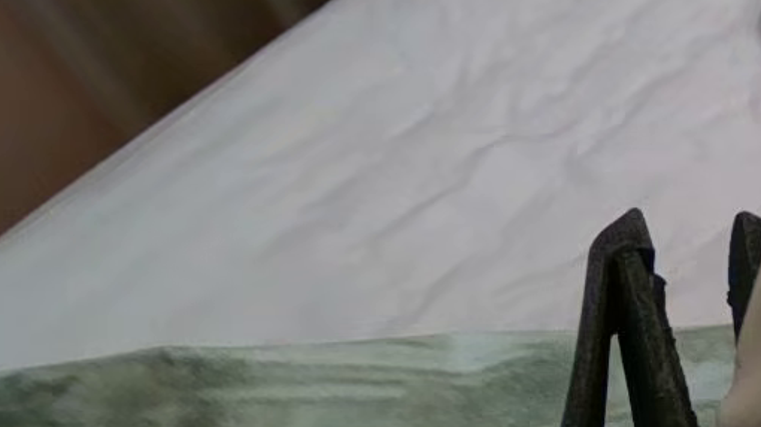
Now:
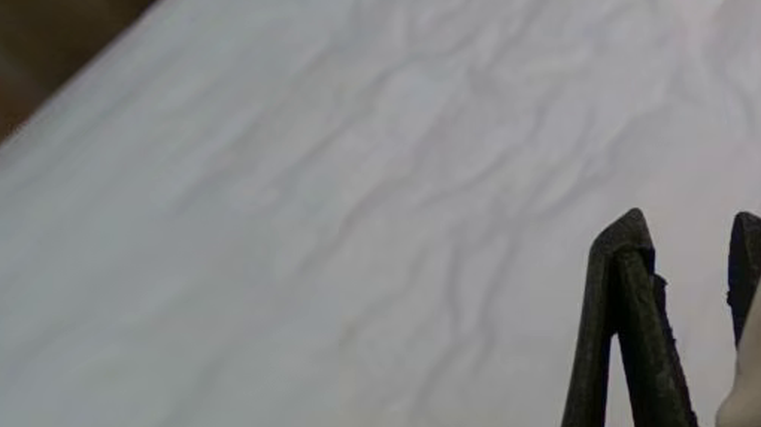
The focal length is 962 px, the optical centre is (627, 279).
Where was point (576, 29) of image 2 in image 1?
[677, 130]
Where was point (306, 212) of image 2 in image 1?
[390, 278]
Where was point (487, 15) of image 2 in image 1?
[589, 105]
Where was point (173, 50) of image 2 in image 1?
[277, 96]
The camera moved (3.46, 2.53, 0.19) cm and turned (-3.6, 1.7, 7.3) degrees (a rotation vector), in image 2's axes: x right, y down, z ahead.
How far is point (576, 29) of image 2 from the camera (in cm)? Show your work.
Match in image 1: (677, 130)
Lens distortion: small
With the camera's turn undone = (677, 130) rotated by (3.6, -1.7, -7.3) degrees = (625, 64)
Shift in x = 625 − 576 = 49 px
Pixels from centre = 625 − 627 = -2 px
Depth = (focal length × move right − pixels from centre × move ahead) ÷ shift = (962 × 3.46 − (-2) × 0.19) ÷ 49 = (3328.52 − (-0.38)) ÷ 49 = 3328.9 ÷ 49 = 67.9 cm
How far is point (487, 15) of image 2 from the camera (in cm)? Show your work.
Match in image 1: (589, 105)
Lens distortion: small
With the camera's turn undone = (589, 105) rotated by (3.6, -1.7, -7.3) degrees = (534, 50)
Shift in x = 534 − 487 = 47 px
Pixels from centre = 534 − 627 = -93 px
Depth = (focal length × move right − pixels from centre × move ahead) ÷ shift = (962 × 3.46 − (-93) × 0.19) ÷ 47 = (3328.52 − (-17.67)) ÷ 47 = 3346.19 ÷ 47 = 71.2 cm
